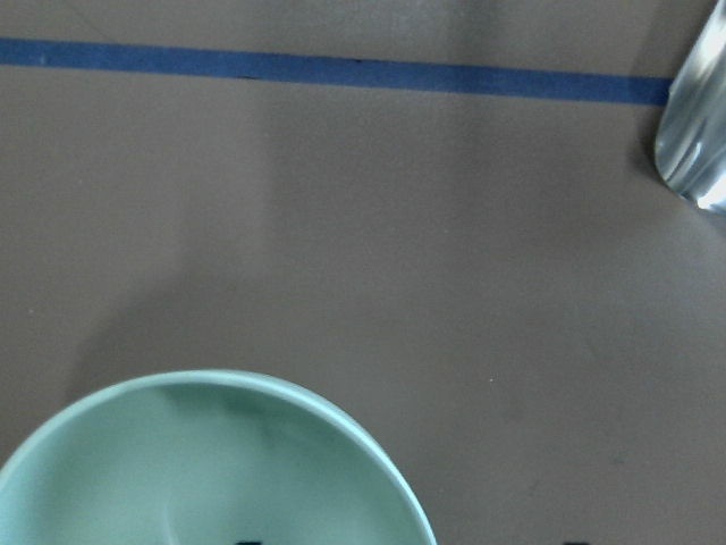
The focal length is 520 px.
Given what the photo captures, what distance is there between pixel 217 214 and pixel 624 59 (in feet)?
0.521

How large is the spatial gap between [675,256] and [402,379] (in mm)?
111

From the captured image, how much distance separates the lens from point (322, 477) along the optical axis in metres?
0.190

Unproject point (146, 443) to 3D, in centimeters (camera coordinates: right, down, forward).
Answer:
(-7.7, 6.1, 18.5)

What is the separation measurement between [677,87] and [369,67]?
106mm

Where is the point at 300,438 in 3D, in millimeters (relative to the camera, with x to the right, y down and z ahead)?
(-23, 61, 189)

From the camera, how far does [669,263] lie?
193 millimetres

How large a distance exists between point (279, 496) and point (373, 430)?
4.1 centimetres

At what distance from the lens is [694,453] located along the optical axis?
19.7 cm

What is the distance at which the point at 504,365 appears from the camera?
197 mm

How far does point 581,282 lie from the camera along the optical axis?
0.638 feet

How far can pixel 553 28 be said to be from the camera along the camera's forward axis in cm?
18.9

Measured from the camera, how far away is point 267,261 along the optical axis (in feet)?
0.644

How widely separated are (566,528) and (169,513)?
149 mm

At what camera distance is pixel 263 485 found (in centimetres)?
19.1

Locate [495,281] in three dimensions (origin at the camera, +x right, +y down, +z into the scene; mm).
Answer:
(49, 4, 195)

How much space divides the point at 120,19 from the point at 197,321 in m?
0.115

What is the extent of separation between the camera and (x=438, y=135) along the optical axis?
19.2cm
